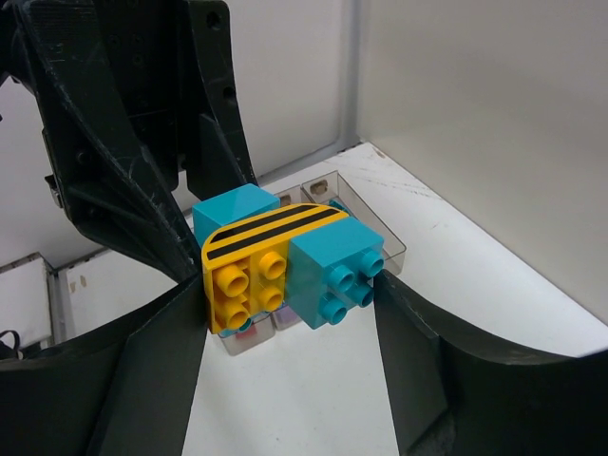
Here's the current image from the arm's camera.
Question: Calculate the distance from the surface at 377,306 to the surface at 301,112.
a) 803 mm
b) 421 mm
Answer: a)

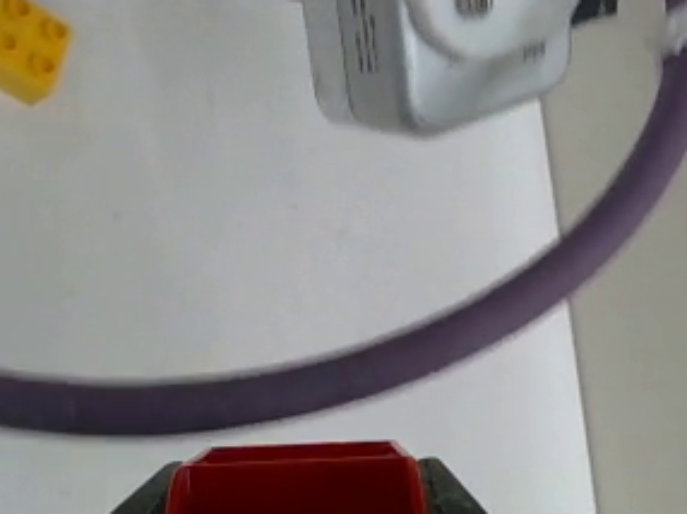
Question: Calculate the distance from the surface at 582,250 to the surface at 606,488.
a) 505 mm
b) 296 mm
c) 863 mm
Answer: a)

